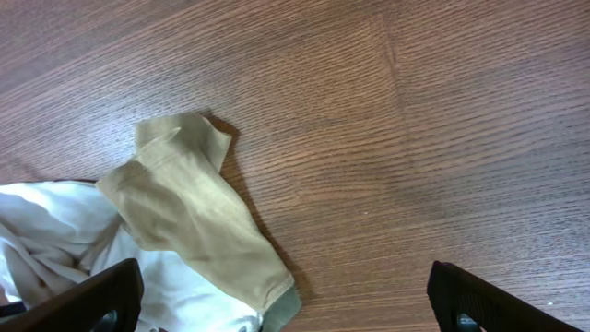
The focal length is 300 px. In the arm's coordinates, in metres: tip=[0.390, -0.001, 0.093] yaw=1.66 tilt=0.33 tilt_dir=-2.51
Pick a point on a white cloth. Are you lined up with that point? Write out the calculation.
White cloth: pixel (64, 236)
Spot straight below the gripper: (320, 196)
Gap right in the picture ≈ -0.201 m
Gap up in the picture ≈ -0.043 m
Picture right, in the arm's axes = (cos(yaw), sin(yaw)) = (cos(1.66), sin(1.66)) = (-0.089, 0.996)
Picture up, in the arm's axes = (-sin(yaw), cos(yaw)) = (-0.996, -0.089)
Move = gap right × picture right + gap up × picture up = -0.201 × (-0.089, 0.996) + (-0.043) × (-0.996, -0.089) = (0.061, -0.196) m
New position = tip + move = (0.390, -0.001) + (0.061, -0.196) = (0.451, -0.197) m
Length of the move = √(0.061² + (-0.196)²) = 0.205 m
Lined up (within 0.02 m)? 0.205 ≥ 0.02, so no
